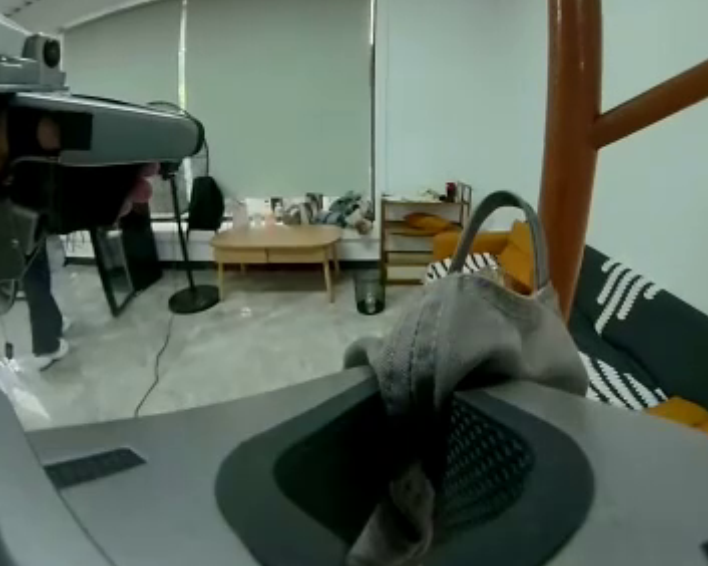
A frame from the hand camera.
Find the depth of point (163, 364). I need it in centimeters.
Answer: 173
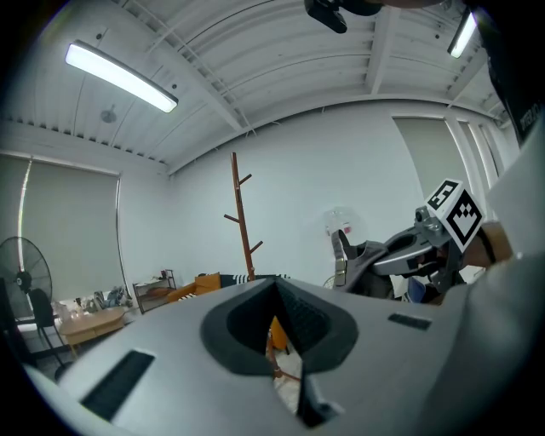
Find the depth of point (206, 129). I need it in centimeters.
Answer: 161
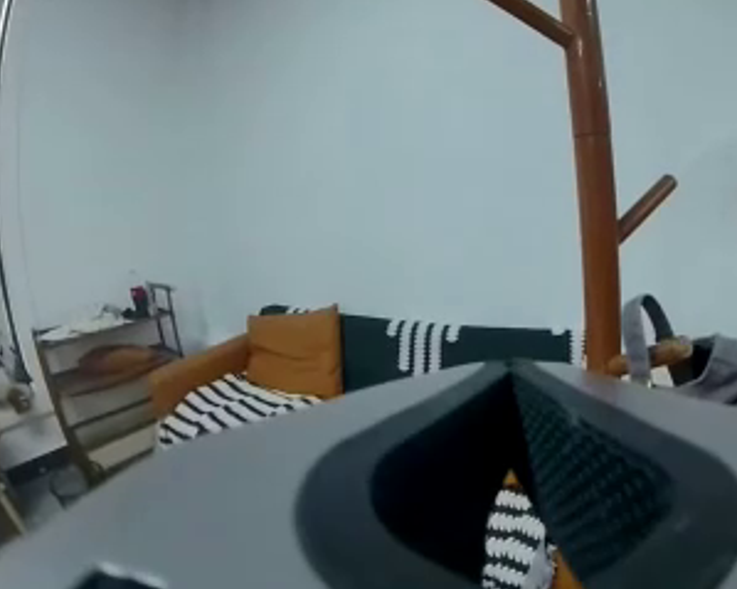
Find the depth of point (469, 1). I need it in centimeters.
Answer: 105
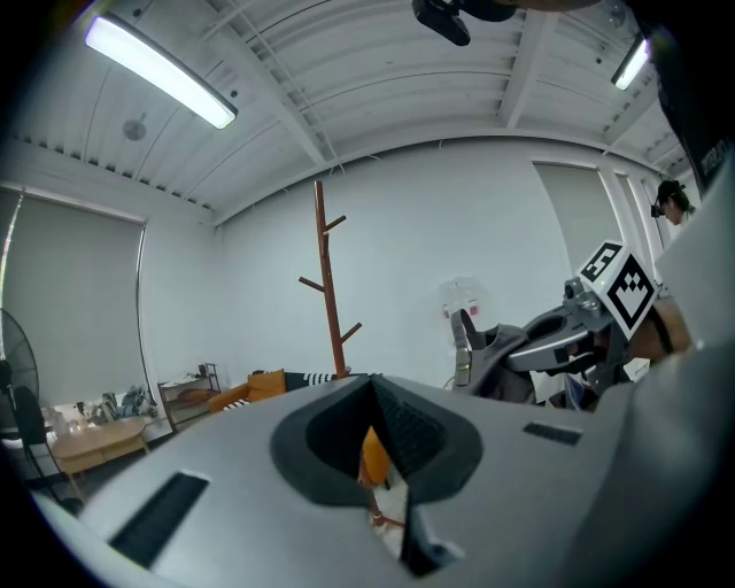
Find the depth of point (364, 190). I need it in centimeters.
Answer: 156
